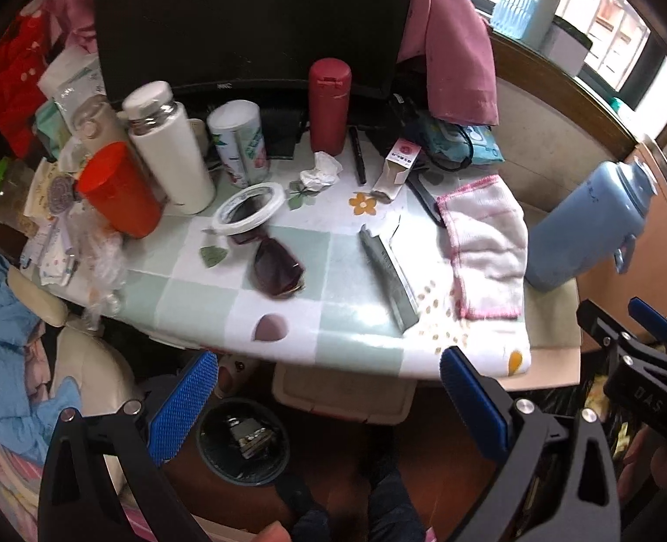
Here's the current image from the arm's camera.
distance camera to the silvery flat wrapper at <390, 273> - 12 inches
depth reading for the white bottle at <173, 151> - 10 inches
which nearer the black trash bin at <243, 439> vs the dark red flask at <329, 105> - the dark red flask
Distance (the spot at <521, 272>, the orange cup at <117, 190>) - 22 inches
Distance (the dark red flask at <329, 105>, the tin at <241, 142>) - 5 inches
